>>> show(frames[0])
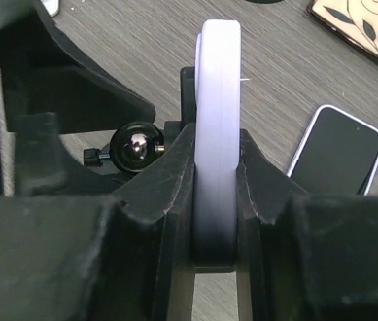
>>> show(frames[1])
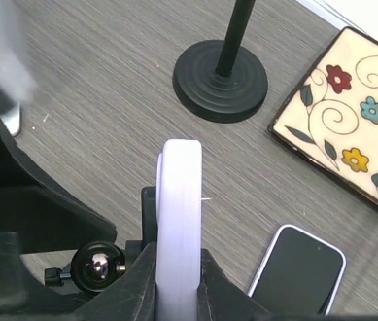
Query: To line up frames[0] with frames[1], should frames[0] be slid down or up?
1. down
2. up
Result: 1
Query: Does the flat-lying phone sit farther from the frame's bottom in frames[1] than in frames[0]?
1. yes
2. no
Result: 2
